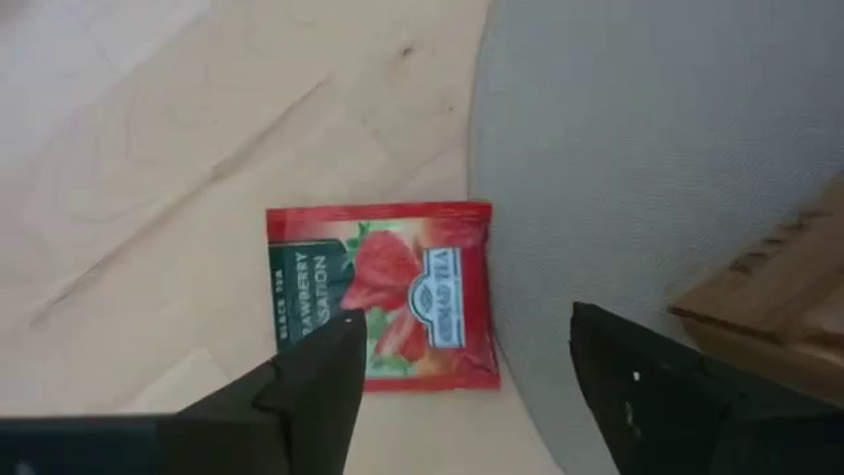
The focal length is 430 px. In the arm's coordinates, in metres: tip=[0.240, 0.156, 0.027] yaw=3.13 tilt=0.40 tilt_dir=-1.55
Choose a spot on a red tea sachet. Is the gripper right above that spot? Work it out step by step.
Red tea sachet: at (381, 294)
Going straight down, the gripper lands at: (458, 306)
Gap right in the picture ≈ -0.025 m
Gap up in the picture ≈ 0.004 m
Picture right, in the arm's axes = (cos(yaw), sin(yaw)) = (cos(3.13), sin(3.13)) = (-1.000, 0.012)
Picture up, in the arm's axes = (-sin(yaw), cos(yaw)) = (-0.012, -1.000)
Move = gap right × picture right + gap up × picture up = -0.025 × (-1.000, 0.012) + 0.004 × (-0.012, -1.000) = (0.025, -0.004) m
Target = tip + move = (0.240, 0.156) + (0.025, -0.004) = (0.265, 0.152) m
Distance to move = √(0.025² + (-0.004)²) = 0.025 m
Lined up (within 0.02 m)? 0.025 ≥ 0.02, so no
